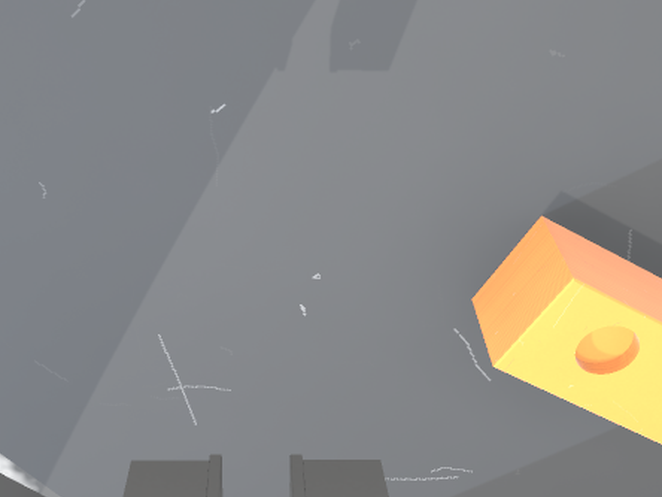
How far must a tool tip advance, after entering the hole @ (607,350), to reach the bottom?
0.2 in
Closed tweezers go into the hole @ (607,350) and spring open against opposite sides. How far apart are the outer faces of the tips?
0.6 in
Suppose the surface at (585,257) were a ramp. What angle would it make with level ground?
90°
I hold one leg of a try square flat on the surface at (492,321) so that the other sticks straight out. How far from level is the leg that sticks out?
0°
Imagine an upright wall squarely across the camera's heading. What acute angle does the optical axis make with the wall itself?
32°
